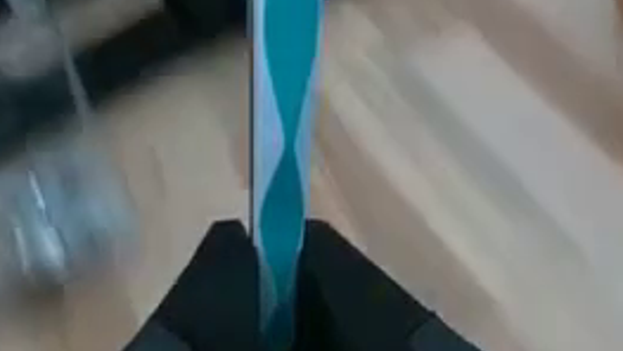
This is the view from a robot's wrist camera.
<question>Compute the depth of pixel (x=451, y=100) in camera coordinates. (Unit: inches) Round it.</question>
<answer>19 in.</answer>
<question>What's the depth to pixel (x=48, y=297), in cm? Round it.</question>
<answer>46 cm.</answer>
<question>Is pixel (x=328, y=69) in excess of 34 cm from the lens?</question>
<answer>Yes.</answer>
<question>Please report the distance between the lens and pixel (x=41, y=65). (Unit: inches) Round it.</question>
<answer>23 in.</answer>
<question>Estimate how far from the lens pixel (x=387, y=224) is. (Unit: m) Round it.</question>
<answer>0.43 m.</answer>
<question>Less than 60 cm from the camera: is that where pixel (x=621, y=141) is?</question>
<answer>Yes.</answer>
